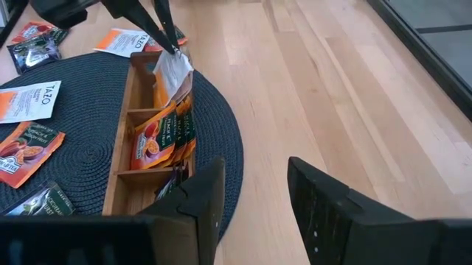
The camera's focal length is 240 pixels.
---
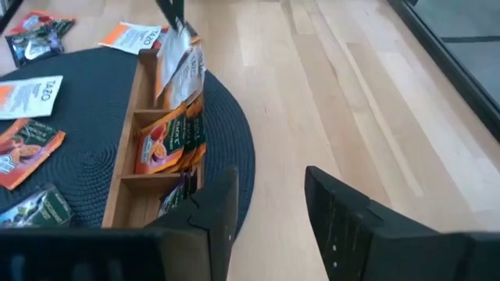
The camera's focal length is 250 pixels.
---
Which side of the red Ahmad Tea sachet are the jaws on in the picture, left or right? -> right
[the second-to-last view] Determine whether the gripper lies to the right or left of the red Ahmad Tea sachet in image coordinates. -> right
